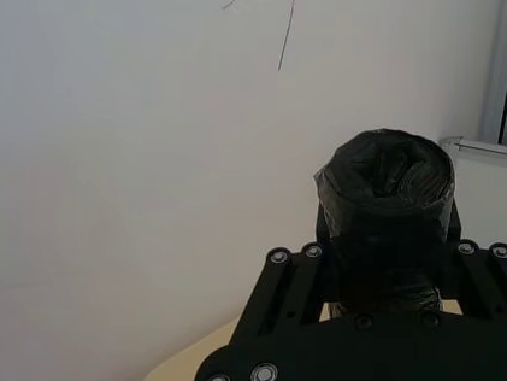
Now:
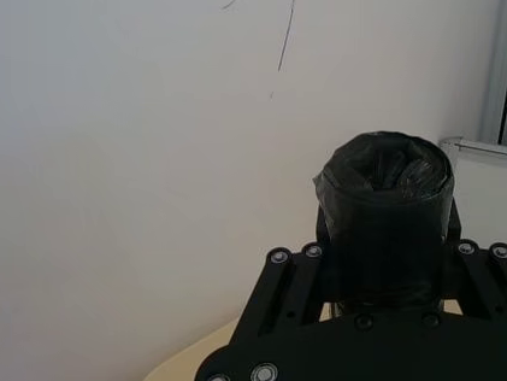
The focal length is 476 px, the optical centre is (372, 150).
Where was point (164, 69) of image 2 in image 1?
[163, 69]
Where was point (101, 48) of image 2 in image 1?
[100, 48]
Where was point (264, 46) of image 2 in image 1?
[263, 46]
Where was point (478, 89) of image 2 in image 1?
[479, 89]
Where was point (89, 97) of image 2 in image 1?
[88, 96]
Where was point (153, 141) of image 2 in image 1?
[152, 141]
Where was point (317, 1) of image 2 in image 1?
[316, 1]
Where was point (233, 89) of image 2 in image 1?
[232, 89]
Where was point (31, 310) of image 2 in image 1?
[31, 310]
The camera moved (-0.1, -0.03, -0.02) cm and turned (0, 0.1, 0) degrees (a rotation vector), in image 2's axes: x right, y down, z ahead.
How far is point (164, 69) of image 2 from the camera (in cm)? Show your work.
Match in image 1: (163, 69)
Lens distortion: small
With the camera's turn undone = (163, 69) rotated by (0, -0.1, 0) degrees = (162, 69)
Shift in x = 162 - 164 = -2 px, too small to triangulate
Depth by eye ≈ 31.5 cm
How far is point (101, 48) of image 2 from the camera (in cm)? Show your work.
Match in image 1: (100, 48)
Lens distortion: small
With the camera's turn undone = (100, 48) rotated by (0, -0.1, 0) degrees = (99, 48)
Shift in x = 99 - 101 = -2 px, too small to triangulate
Depth by eye ≈ 27.3 cm
